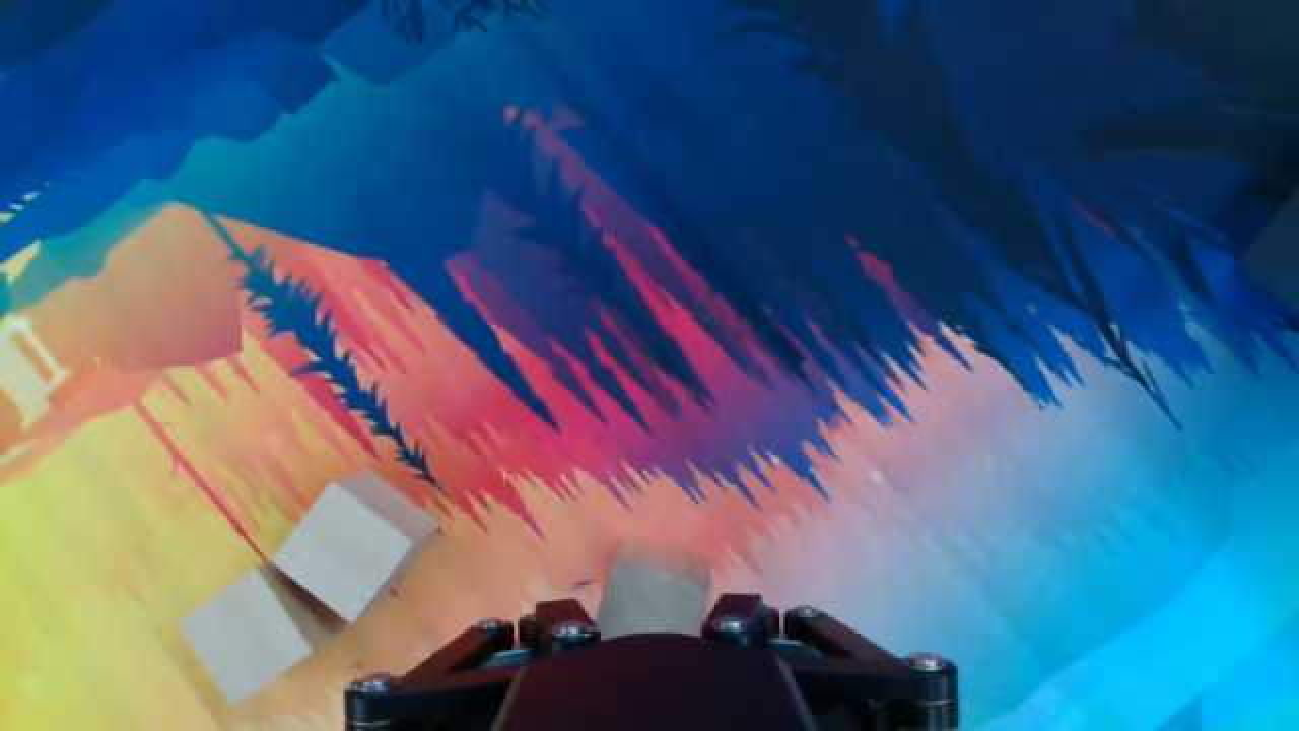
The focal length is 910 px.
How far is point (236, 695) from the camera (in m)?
0.271
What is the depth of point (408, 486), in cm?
29.6
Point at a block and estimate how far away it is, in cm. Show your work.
Location: (362, 535)
Opposite edges: (314, 596), (396, 490)
Size in pixels = √((396 - 314)² + (596 - 490)²) = 134 px
Real size ≈ 3.9 cm
Distance from the camera = focal length · real size / size in pixels = 910 · 3.9 / 134 = 26.5 cm
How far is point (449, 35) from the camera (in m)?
0.291
